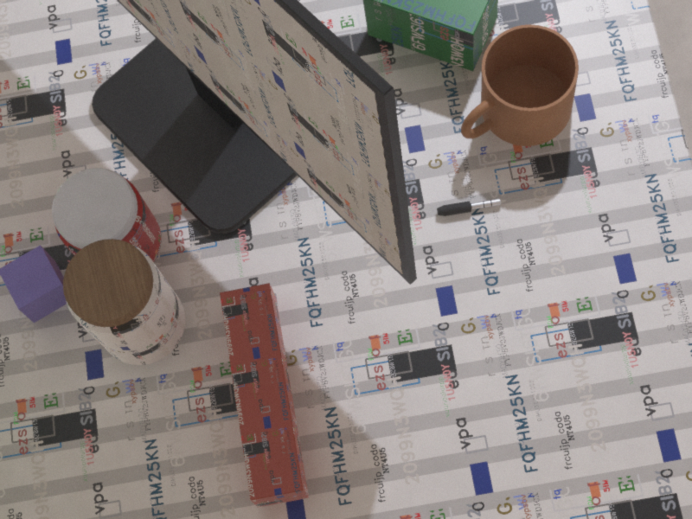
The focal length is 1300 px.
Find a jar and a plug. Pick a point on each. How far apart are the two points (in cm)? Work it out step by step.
Jar: at (104, 212), depth ≈ 120.6 cm
Plug: at (465, 207), depth ≈ 127.6 cm
Offset in the image plane ≈ 34.2 cm
Depth offset = 127.6 - 120.6 = 7.0 cm
Total distance = √(offset in the image plane² + depth offset²) = √(34.2² + 7.0²) = 34.9 cm
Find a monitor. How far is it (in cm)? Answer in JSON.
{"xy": [277, 100], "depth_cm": 102.5}
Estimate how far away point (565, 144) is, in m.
1.30
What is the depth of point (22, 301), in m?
1.25
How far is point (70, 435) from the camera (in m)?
1.25
